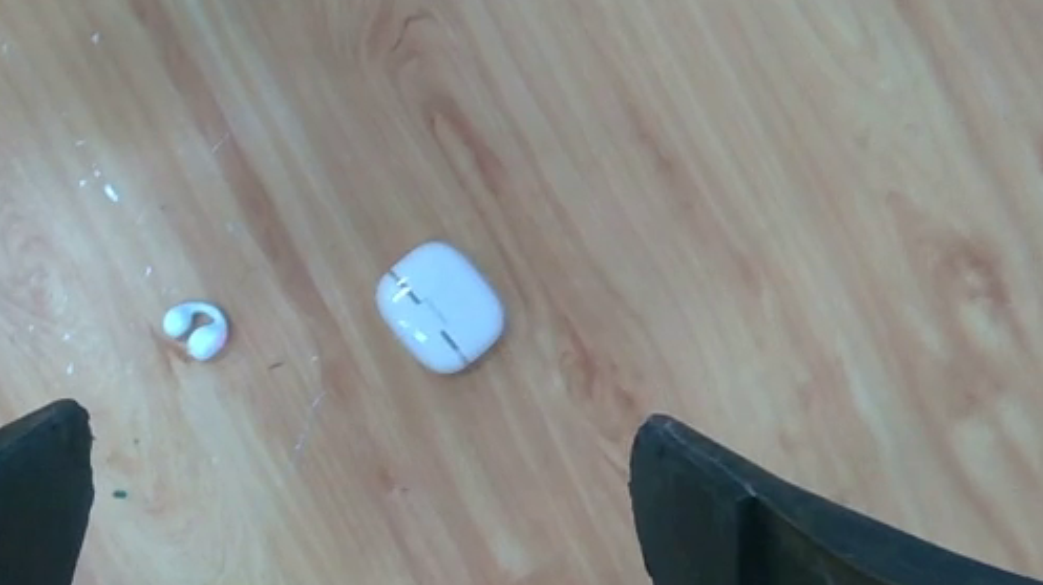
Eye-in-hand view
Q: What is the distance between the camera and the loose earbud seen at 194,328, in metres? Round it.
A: 0.40 metres
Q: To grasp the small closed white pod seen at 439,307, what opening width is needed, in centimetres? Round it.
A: 4 centimetres
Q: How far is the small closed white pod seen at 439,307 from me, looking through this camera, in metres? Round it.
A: 0.38 metres
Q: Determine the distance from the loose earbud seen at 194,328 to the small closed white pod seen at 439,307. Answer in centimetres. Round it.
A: 11 centimetres
